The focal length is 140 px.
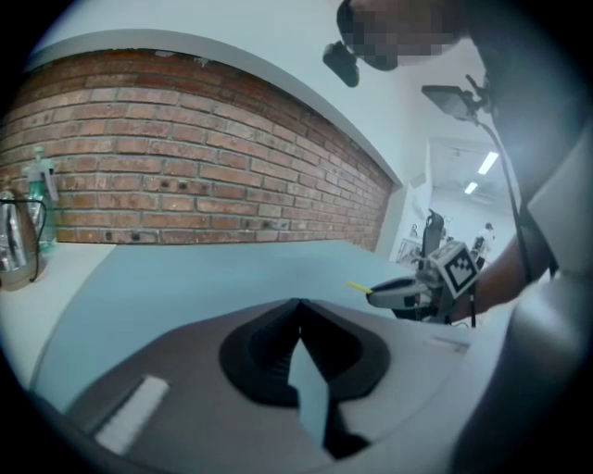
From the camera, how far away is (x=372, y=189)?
43.71 inches

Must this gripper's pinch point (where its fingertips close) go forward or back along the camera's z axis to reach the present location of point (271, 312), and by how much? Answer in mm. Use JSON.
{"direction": "back", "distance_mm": 24}

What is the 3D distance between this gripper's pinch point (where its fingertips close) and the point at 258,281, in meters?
0.28

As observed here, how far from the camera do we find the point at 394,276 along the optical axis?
0.53 meters

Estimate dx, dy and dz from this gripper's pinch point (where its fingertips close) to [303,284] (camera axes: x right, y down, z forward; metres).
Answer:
(0.011, 0.095, 0.271)

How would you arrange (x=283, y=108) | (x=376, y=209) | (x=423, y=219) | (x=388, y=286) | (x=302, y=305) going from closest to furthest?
(x=302, y=305), (x=388, y=286), (x=283, y=108), (x=376, y=209), (x=423, y=219)

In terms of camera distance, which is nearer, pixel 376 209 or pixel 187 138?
pixel 187 138

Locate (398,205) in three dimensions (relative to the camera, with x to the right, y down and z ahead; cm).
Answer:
(118.1, -31.5, 140.4)

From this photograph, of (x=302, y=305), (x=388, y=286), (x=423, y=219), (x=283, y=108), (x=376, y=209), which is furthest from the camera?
(x=423, y=219)

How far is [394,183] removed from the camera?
139.6 cm

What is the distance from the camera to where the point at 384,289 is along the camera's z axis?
0.762ft

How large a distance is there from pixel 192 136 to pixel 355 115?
714 mm

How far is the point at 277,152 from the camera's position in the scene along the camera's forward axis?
534mm

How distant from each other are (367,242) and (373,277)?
0.96m

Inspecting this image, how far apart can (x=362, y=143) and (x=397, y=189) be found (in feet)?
3.33

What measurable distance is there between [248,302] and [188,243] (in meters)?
0.35

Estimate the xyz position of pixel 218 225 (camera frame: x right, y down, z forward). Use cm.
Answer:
(-29.4, -2.5, 48.6)

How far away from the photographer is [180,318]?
0.18 meters

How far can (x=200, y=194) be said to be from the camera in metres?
0.42

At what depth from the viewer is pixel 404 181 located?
4.146 feet

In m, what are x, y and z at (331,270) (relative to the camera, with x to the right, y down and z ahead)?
(0.126, 0.141, 0.494)

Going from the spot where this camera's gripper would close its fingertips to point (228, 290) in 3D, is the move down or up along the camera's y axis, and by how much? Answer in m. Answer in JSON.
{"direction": "down", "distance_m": 0.081}

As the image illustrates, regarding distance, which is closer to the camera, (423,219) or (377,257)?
(377,257)

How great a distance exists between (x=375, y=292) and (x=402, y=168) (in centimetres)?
148.5

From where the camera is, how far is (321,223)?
2.715ft

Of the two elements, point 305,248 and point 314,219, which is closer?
point 305,248

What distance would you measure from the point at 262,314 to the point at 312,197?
0.69 metres
